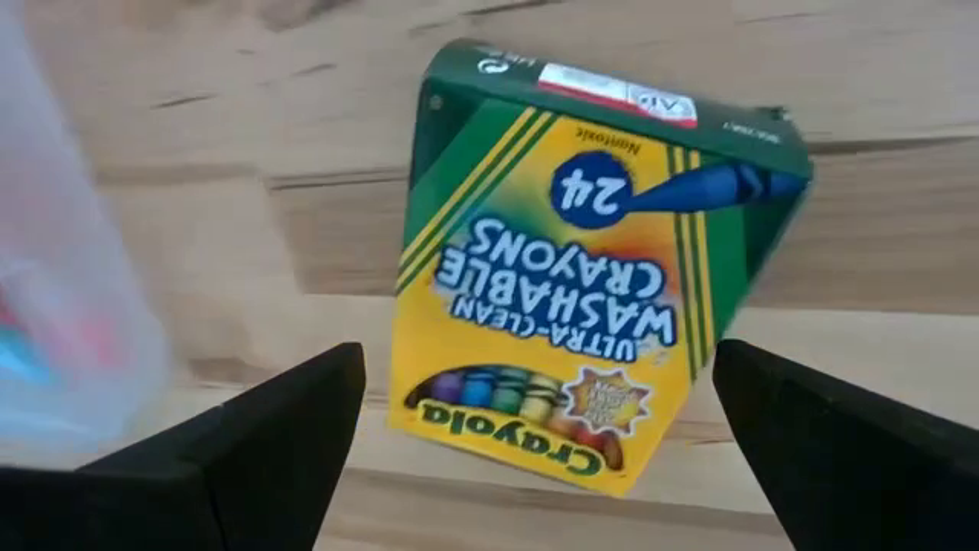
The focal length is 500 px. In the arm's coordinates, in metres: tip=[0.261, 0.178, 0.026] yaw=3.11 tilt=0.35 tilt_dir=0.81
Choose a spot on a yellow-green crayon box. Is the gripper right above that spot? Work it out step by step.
Yellow-green crayon box: at (589, 276)
Spot straight below the gripper: (548, 356)
Gap right in the image: about 0.006 m
Gap up in the image: about 0.021 m
Image right, in the arm's axes = (cos(yaw), sin(yaw)) = (cos(3.11), sin(3.11)) = (-1.000, 0.032)
Image up, in the arm's axes = (-sin(yaw), cos(yaw)) = (-0.032, -1.000)
Move = gap right * image right + gap up * image up = 0.006 * (-1.000, 0.032) + 0.021 * (-0.032, -1.000) = (-0.007, -0.021) m
Target = tip + move = (0.261, 0.178) + (-0.007, -0.021) = (0.254, 0.157) m
Distance to move = sqrt((-0.007)^2 + (-0.021)^2) = 0.022 m
Lined up (within 0.02 m)? 0.022 >= 0.02, so no
